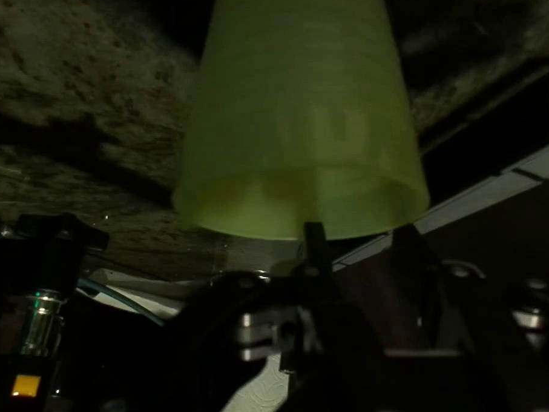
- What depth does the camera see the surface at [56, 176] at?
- 35.3 centimeters.
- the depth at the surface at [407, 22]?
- 17.4 centimeters.
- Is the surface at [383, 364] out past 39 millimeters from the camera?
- Yes.
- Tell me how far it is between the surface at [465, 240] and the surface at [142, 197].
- 26.6 centimeters.
